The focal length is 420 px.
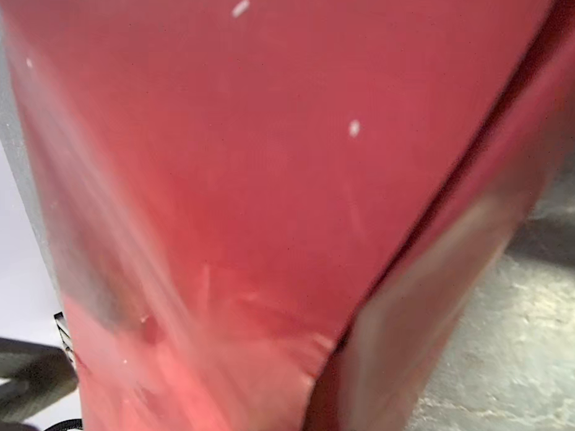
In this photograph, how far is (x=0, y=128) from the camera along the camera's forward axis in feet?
1.73

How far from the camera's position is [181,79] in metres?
0.06

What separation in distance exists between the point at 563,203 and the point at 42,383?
0.15 metres

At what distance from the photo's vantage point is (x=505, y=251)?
4.43 inches

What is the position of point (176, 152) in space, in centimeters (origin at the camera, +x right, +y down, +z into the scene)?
(-1.6, -0.9, 6.2)

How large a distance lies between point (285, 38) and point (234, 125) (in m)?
0.01

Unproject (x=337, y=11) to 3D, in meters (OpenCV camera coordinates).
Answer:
(0.006, -0.023, 0.051)

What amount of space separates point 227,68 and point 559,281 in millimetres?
98

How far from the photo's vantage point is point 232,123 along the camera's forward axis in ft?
0.19

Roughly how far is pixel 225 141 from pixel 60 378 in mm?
100

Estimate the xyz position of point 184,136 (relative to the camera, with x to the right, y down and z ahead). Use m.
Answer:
(-0.015, -0.011, 0.061)

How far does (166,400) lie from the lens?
0.12 metres

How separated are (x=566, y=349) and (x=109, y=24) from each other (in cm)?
12.8

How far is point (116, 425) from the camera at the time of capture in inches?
5.97

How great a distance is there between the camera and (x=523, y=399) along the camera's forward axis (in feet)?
0.40

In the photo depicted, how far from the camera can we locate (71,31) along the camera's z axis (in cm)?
7.9

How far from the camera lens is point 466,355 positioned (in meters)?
0.13
